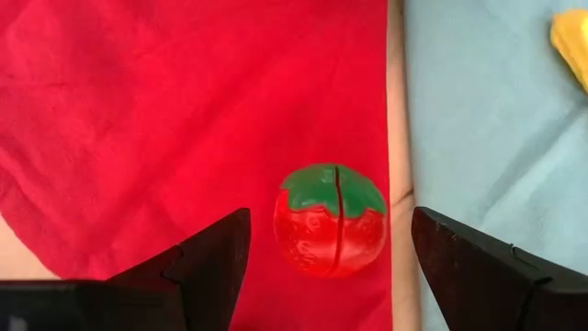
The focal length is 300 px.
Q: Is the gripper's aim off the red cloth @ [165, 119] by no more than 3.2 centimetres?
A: no
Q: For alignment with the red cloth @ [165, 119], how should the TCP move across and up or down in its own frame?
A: left 7.3 centimetres, then up 2.9 centimetres
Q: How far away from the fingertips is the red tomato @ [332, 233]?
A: about 0.9 centimetres
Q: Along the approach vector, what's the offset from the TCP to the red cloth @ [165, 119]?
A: about 4.4 centimetres
